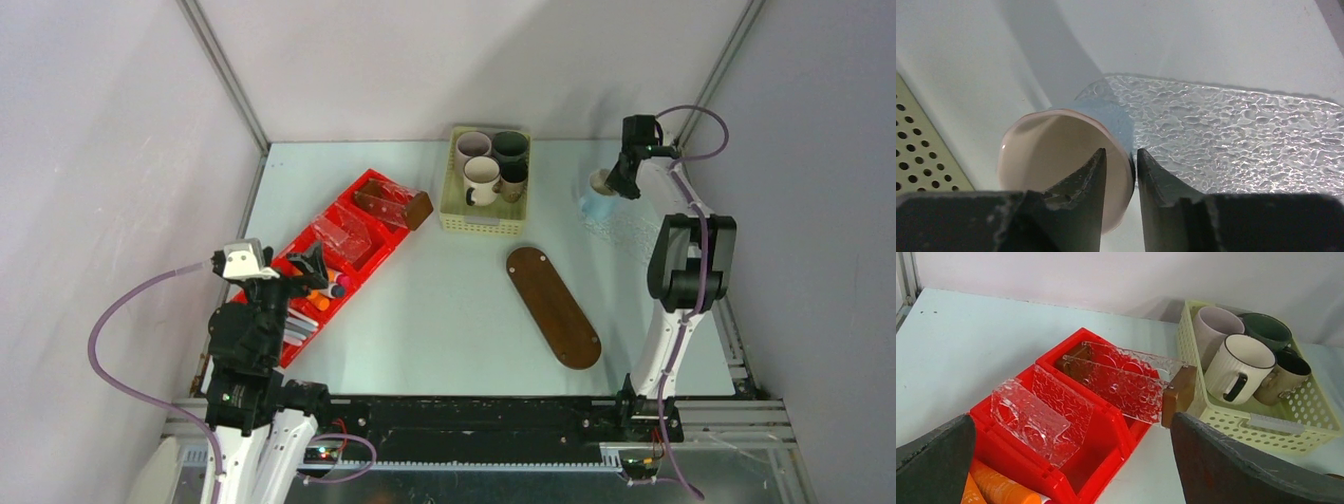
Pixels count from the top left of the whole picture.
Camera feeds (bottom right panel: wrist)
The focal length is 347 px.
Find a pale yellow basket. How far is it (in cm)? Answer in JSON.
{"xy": [1286, 425], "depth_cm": 48.5}
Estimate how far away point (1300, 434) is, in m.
0.492
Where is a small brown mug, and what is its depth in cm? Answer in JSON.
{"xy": [1283, 375], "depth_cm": 56.5}
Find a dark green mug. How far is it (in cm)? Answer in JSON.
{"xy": [1266, 331], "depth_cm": 65.3}
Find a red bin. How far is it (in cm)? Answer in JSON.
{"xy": [1097, 446], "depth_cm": 48.0}
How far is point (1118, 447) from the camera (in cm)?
45.7
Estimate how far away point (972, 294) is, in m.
0.719
